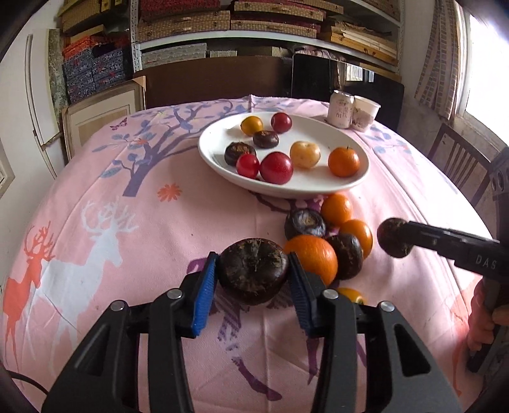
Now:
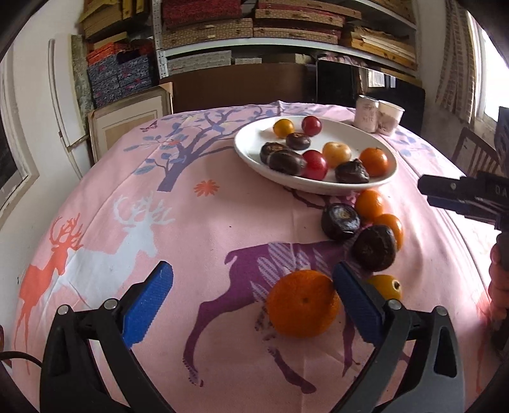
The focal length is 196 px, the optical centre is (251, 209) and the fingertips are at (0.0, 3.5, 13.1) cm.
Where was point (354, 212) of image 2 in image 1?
[320, 217]
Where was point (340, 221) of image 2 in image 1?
[304, 228]
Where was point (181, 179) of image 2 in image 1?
[145, 182]
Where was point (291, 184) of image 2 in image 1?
[254, 188]
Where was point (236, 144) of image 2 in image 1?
[200, 145]
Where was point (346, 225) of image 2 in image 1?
[310, 233]
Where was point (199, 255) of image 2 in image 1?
[162, 265]
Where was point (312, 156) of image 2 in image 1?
[276, 158]
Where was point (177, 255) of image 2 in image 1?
[141, 265]
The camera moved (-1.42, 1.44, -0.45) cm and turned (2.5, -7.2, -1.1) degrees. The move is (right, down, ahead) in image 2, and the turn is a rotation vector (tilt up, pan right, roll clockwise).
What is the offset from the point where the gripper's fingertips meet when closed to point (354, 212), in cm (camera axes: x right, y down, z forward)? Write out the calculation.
Match in image 1: (320, 217)
Lens distortion: significant, but it mostly cancels in the depth
Without the rotation = (320, 217) rotated by (-2.5, 7.2, 1.1) degrees = (349, 228)
Disparity in y = 228 - 212 = 16 px
Pixels from centre = 228 - 209 = 19 px
Depth = (focal length * move down - pixels from centre * move ahead) / disparity = (196 * 1.44 - 19 * (-0.45)) / 16 = (282.24 - (-8.55)) / 16 = 290.79 / 16 = 18.2 cm
Right of the camera ≈ 10.6 cm
Down from the camera ≈ 0.3 cm
From the fingertips = (right, down, depth) - fingertips = (10.6, 0.3, 18.2) - (0.0, 3.5, 13.1) = (10.6, -3.2, 5.1) cm
Is that point where the fingertips would close? no
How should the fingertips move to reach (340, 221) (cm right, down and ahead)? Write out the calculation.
Match in image 1: (304, 228)
Lens distortion: small
Without the rotation = (304, 228) rotated by (-2.5, 7.2, 1.1) degrees = (331, 239)
Disparity in y = 239 - 221 = 18 px
Pixels from centre = 239 - 209 = 30 px
Depth = (focal length * move down - pixels from centre * move ahead) / disparity = (196 * 1.44 - 30 * (-0.45)) / 18 = (282.24 - (-13.5)) / 18 = 295.74 / 18 = 16.4 cm
Right of the camera ≈ 8.0 cm
Down from the camera ≈ 1.1 cm
From the fingertips = (right, down, depth) - fingertips = (8.0, 1.1, 16.4) - (0.0, 3.5, 13.1) = (8.0, -2.4, 3.3) cm
Is that point where the fingertips would close? no
